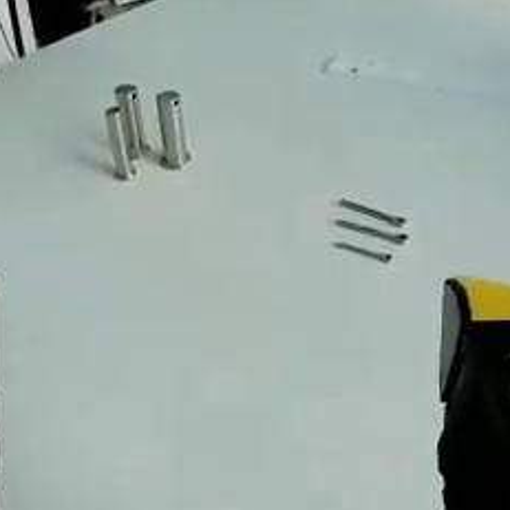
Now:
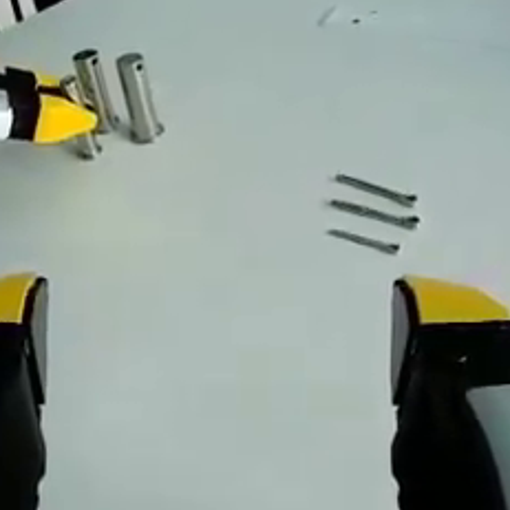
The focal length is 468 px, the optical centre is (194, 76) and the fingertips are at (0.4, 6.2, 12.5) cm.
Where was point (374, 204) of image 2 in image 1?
[370, 223]
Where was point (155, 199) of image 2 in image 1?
[187, 216]
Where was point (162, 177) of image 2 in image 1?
[190, 199]
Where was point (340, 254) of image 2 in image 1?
[343, 262]
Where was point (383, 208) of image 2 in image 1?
[377, 227]
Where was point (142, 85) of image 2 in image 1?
[177, 119]
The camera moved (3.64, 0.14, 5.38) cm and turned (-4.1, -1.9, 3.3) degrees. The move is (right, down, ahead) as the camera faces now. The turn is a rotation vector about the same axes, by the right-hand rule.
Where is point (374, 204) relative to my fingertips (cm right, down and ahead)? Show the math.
Same point in image 1: (370, 223)
Lens distortion: too large to triangulate
Depth by eye ~ 24.8 cm
Right of the camera ~ 10.3 cm
Down from the camera ~ 7.3 cm
Offset = (right, down, depth) - fingertips = (10.3, 7.3, 24.8) - (0.4, 6.2, 12.5) = (9.9, 1.1, 12.3) cm
Between the fingers? no
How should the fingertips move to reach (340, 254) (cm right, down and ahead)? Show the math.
Same point in image 1: (343, 262)
Lens distortion: too large to triangulate
Depth by eye ~ 22.1 cm
Right of the camera ~ 7.5 cm
Down from the camera ~ 9.2 cm
Offset = (right, down, depth) - fingertips = (7.5, 9.2, 22.1) - (0.4, 6.2, 12.5) = (7.1, 3.0, 9.6) cm
Between the fingers? no
